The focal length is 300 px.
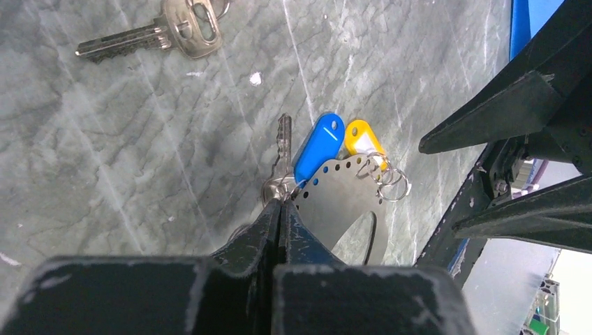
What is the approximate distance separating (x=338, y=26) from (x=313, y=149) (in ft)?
0.23

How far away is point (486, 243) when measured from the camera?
37.0 cm

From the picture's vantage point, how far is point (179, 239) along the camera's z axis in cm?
13.8

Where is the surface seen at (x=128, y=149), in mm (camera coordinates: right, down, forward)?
(-66, -8, 118)

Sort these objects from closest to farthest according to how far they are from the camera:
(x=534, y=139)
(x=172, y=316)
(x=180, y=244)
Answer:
(x=172, y=316)
(x=180, y=244)
(x=534, y=139)

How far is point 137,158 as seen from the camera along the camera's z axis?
0.12m

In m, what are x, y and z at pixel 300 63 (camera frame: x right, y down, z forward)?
(0.003, -0.056, 0.159)

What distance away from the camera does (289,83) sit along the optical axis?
0.16 metres

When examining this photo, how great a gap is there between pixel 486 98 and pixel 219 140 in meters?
0.14

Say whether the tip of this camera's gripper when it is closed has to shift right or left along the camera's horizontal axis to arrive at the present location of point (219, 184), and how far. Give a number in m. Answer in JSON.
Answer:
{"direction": "left", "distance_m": 0.030}

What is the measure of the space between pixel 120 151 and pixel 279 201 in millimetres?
69

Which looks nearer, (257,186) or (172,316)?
(172,316)

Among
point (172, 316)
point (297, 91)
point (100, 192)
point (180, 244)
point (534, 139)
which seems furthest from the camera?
point (534, 139)

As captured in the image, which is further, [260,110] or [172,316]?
[260,110]

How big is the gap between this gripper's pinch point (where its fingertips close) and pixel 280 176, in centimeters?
1.9

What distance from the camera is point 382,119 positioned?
20.8 centimetres

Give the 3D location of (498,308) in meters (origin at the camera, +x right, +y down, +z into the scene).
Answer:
(0.317, 0.217, 0.464)

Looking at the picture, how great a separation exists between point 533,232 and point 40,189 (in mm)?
214

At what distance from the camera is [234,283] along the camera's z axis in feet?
0.14

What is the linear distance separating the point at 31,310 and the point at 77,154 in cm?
9.6

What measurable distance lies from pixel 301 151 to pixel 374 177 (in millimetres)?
66

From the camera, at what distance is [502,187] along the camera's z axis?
0.34 meters

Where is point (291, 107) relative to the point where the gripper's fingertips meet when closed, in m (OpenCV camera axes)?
(0.004, -0.051, 0.011)

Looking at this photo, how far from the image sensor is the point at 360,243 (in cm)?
22.0

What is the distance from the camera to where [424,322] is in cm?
3.0

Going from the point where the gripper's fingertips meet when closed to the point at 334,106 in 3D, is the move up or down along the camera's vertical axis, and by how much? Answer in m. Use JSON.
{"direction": "up", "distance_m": 0.055}

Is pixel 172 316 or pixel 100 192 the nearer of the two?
pixel 172 316
